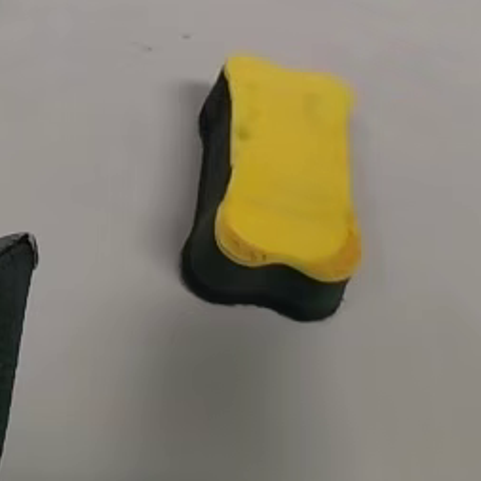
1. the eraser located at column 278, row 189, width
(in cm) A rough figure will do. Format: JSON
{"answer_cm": 3}
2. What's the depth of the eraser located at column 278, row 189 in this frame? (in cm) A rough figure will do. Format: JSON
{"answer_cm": 15}
